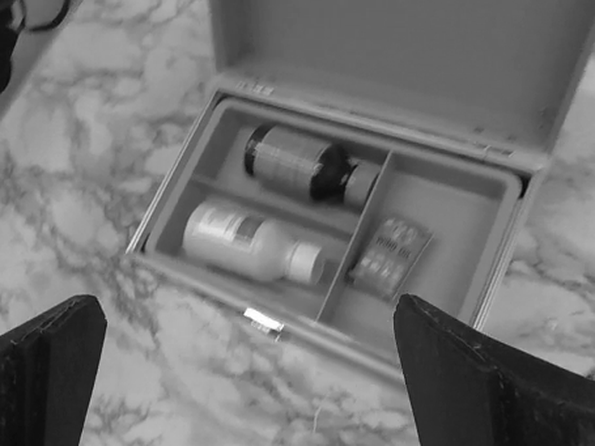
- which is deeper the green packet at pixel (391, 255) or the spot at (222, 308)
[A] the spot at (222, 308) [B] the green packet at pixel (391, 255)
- [A]
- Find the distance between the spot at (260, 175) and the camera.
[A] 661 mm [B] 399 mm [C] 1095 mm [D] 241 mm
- [B]
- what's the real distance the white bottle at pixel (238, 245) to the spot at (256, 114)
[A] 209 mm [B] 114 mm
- [B]
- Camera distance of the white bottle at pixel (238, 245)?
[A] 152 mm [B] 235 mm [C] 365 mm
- [C]
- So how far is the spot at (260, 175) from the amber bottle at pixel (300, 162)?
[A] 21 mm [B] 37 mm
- [B]
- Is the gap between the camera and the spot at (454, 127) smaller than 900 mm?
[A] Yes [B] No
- [A]
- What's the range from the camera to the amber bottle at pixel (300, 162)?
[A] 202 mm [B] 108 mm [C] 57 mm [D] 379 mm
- [D]
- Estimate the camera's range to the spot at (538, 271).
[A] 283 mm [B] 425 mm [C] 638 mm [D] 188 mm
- [B]
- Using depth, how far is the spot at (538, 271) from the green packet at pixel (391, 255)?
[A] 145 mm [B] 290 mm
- [A]
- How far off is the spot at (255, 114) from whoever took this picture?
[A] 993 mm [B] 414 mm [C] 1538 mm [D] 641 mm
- [B]
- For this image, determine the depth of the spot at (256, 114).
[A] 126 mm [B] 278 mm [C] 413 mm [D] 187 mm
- [C]
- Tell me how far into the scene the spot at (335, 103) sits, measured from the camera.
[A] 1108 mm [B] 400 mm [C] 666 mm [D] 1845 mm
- [B]
